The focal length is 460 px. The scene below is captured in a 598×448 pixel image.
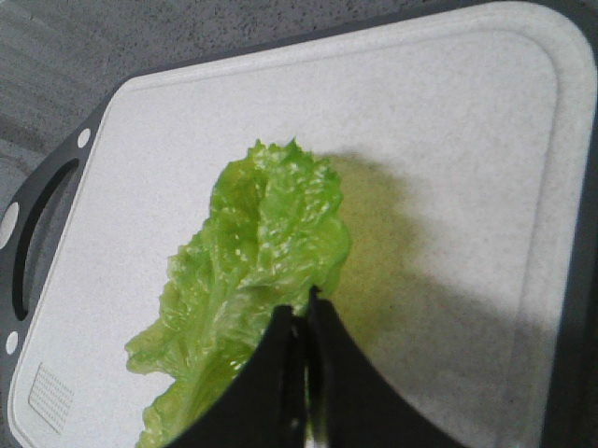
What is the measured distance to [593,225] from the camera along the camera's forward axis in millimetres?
124

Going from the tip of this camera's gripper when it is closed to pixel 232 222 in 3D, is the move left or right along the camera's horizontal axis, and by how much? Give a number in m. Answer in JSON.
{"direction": "left", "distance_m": 0.026}

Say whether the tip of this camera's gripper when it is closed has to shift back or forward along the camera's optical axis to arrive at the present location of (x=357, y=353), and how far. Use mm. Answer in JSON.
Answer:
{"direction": "back", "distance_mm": 29}

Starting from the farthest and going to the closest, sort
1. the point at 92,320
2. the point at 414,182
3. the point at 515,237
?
the point at 92,320, the point at 414,182, the point at 515,237

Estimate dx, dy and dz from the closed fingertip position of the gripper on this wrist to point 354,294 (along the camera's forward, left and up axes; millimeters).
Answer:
(44, -17, 4)

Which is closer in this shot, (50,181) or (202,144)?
(202,144)

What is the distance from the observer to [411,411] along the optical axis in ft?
0.226

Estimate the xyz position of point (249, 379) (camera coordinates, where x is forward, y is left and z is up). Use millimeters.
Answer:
(80, 8, -29)

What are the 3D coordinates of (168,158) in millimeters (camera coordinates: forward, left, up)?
(266, 73, 32)

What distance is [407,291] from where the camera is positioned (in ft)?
0.488

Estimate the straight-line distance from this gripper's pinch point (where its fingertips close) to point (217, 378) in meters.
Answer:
0.048

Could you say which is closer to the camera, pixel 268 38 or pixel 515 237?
pixel 515 237

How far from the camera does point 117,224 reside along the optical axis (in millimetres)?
278

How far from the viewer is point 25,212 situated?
0.343m

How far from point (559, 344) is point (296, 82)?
151 mm

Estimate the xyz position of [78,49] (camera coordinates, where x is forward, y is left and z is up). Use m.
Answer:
(0.424, 0.198, 0.149)

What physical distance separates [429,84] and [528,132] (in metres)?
0.042

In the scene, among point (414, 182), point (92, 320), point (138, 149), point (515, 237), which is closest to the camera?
point (515, 237)

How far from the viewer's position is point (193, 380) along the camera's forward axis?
0.151 metres

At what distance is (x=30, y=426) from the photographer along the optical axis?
27.1 cm

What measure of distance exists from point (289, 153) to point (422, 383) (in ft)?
0.289

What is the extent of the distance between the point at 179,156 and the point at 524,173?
0.594ft

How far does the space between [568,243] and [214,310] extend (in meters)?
0.110

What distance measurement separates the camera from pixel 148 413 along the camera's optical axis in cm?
16.2

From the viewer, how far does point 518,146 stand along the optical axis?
0.462ft

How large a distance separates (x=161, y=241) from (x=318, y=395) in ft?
0.578

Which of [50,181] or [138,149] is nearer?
[138,149]
